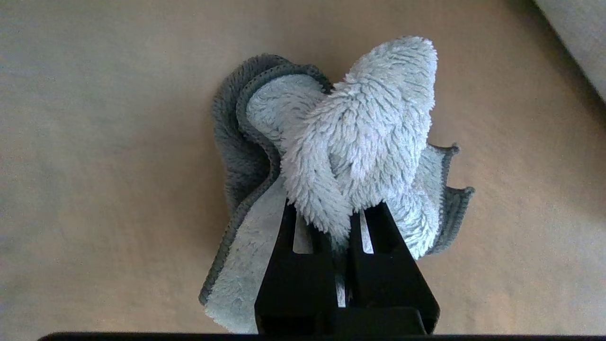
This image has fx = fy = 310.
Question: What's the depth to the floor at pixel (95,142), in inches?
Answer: 4.8

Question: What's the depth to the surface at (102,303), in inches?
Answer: 5.5

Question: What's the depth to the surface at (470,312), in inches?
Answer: 9.1

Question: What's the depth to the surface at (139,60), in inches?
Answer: 4.8

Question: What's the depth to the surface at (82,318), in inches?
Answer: 5.5

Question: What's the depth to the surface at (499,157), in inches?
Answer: 8.0

